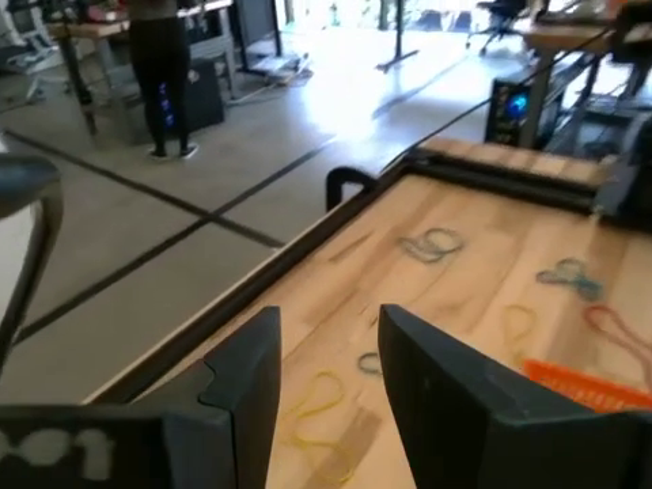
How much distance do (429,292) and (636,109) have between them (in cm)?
313.1

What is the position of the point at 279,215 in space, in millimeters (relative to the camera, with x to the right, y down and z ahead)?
(-268, -164, 2471)

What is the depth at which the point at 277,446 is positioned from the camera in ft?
1.319

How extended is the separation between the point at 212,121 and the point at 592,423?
13.133 ft

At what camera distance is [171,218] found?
2496 millimetres

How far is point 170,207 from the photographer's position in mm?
2603

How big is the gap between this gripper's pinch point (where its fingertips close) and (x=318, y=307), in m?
0.449

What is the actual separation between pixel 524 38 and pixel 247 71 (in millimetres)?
3516

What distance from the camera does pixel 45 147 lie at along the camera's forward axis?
11.764 feet

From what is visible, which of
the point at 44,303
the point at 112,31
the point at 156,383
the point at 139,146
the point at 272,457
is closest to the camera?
the point at 272,457

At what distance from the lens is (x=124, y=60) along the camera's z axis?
3.401m

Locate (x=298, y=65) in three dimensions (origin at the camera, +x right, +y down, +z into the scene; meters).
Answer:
(-0.316, -1.975, 4.867)

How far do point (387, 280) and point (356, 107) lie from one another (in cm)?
352.5

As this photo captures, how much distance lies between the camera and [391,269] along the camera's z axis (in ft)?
2.005

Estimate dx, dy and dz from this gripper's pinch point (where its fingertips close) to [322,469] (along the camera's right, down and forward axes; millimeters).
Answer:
(-5, 178, 275)

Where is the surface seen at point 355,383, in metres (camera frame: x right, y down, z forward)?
(0.029, 0.144, 0.457)

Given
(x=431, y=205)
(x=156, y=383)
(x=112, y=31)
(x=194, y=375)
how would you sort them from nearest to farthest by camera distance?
1. (x=194, y=375)
2. (x=156, y=383)
3. (x=431, y=205)
4. (x=112, y=31)

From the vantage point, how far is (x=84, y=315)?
183.9 cm

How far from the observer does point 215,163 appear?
3106 mm

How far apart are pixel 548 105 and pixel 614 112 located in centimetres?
96.4

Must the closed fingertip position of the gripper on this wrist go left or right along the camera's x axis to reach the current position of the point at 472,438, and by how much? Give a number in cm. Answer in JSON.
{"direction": "right", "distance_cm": 1.9}

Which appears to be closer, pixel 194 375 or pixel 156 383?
pixel 194 375

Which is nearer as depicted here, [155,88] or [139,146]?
[155,88]

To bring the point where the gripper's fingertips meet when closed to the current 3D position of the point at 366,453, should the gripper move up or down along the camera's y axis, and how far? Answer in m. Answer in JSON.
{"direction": "down", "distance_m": 0.167}

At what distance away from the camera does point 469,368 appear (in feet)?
0.242

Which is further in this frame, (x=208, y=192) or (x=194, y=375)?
(x=208, y=192)

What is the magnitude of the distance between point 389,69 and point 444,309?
477.9 centimetres
